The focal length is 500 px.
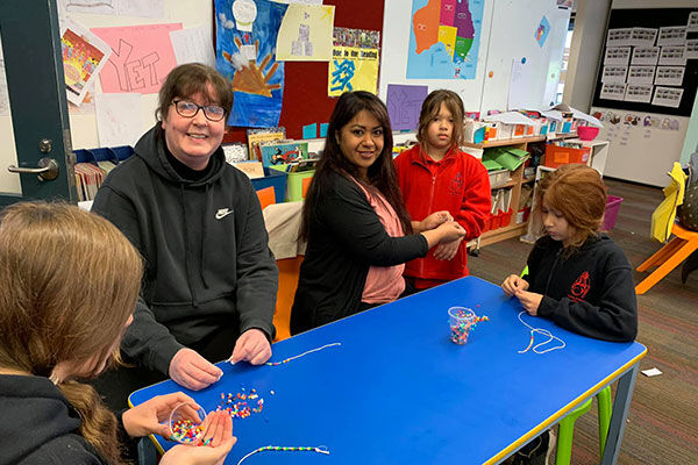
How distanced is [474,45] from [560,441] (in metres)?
3.44

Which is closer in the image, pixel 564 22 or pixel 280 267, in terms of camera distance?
pixel 280 267

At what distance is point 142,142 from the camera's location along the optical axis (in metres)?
1.51

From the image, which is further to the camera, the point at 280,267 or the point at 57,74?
the point at 280,267

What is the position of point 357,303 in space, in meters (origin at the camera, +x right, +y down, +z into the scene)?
(0.03, 0.27, 1.88)

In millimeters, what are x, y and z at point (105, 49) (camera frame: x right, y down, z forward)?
(-1097, -825, 2240)

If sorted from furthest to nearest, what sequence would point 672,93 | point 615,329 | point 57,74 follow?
point 672,93 > point 57,74 > point 615,329

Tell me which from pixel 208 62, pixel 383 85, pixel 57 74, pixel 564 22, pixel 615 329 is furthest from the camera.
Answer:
pixel 564 22

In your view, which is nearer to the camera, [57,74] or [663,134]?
[57,74]

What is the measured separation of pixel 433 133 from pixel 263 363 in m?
1.47

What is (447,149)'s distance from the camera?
2.42 meters

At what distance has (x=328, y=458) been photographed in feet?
3.29

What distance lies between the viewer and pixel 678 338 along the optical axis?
314cm

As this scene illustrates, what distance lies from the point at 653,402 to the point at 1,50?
3194 millimetres

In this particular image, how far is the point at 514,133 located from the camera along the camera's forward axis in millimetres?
4457

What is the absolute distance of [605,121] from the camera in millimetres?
7152

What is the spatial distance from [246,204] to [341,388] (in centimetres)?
72

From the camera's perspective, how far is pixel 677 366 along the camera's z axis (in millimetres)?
2822

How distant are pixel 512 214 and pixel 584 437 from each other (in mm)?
2900

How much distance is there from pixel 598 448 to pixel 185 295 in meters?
1.81

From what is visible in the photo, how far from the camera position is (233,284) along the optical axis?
5.37 feet

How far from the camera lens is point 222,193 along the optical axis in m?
1.60

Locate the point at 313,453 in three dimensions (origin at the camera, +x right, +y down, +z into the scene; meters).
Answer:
(-0.07, 0.45, 1.01)
